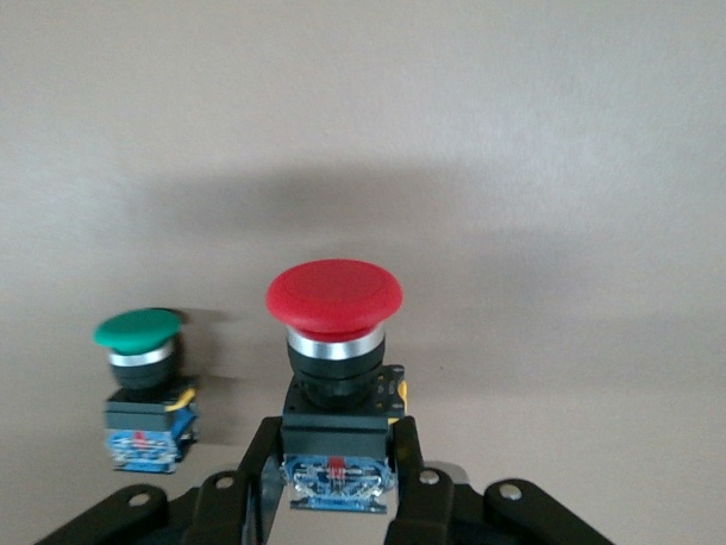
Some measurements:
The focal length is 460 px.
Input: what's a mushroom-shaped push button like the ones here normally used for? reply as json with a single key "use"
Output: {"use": "pressing by hand to start, stop or switch a machine or circuit"}
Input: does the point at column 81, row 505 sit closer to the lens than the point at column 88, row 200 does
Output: Nope.
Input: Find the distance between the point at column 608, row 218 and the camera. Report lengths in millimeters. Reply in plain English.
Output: Looks like 207 mm.
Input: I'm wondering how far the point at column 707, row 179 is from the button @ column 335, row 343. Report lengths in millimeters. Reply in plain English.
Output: 183 mm
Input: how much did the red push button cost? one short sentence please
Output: i can't tell its price from the photo.
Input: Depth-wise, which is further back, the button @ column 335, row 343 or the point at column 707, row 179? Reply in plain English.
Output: The point at column 707, row 179, by depth.
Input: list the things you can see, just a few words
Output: red push button, green push button, black gripper fingers, plain light surface
